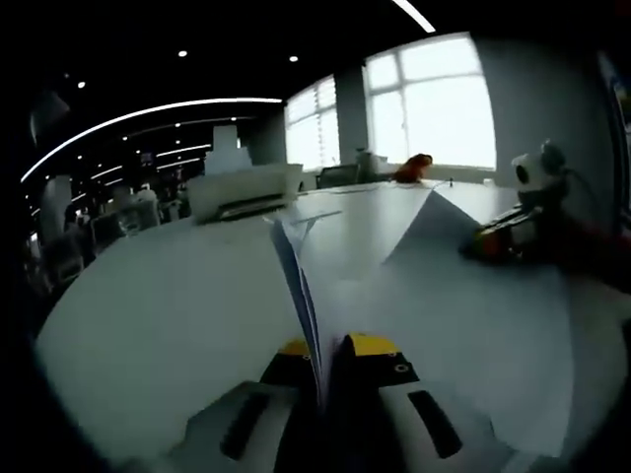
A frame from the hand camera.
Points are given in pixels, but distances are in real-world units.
Q1. dist the point at column 291, row 334 to the point at column 188, row 306? Use a full sentence.
A1. The segment joining the point at column 291, row 334 and the point at column 188, row 306 has a length of 4.5 inches.

Q2. What's farther from the viewpoint: the point at column 203, row 344 or the point at column 164, row 241? Use a full sentence.
A2. Of the point at column 203, row 344 and the point at column 164, row 241, the more remote from the camera is the point at column 164, row 241.

Q3. I want to know how far the point at column 406, row 300 is from the point at column 203, row 344. Use a full sentence.
A3. The vector from the point at column 406, row 300 to the point at column 203, row 344 has a length of 6.4 inches.

Q4. So how far is the point at column 345, row 333 from the point at column 468, row 233? Use a full sentence.
A4. Between the point at column 345, row 333 and the point at column 468, row 233, the distance is 7.8 inches.

Q5. Depth-wise, how much farther is the point at column 468, row 233 than the point at column 406, row 300? Use a full sentence.
A5. Seen from the camera, the point at column 468, row 233 lies further off than the point at column 406, row 300 by about 2.4 inches.

